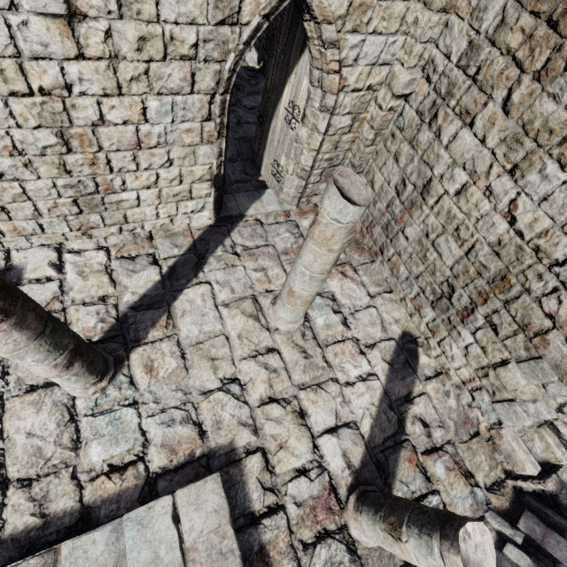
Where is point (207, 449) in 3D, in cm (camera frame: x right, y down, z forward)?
(-116, 255, 435)

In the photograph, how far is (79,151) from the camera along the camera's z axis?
4.33 meters

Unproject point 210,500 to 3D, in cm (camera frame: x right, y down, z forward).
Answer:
(-98, 290, 379)

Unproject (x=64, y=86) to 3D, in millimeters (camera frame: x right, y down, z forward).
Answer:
(-2792, -2510, 3609)

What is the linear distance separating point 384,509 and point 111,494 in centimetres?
363

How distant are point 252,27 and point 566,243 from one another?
492 cm

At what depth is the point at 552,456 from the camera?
473 centimetres

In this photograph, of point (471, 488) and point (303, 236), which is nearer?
point (471, 488)

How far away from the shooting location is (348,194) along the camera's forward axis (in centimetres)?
291

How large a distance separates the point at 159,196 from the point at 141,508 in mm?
5027

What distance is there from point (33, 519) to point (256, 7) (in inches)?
281

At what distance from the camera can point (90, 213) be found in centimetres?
531

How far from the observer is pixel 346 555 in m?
4.06

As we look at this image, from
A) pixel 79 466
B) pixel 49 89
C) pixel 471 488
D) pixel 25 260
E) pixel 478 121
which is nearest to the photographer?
pixel 49 89

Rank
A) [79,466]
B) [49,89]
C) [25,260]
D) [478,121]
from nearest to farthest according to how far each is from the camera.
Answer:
[49,89] < [79,466] < [478,121] < [25,260]

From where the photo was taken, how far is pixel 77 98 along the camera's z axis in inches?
148

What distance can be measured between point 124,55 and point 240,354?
15.2 ft

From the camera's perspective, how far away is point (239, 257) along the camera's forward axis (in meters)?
6.26

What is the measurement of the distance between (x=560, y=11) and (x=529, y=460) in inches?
247

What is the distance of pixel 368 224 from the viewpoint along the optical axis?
270 inches

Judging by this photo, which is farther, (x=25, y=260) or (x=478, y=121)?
(x=25, y=260)

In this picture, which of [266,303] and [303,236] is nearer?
[266,303]

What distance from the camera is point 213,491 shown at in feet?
12.6
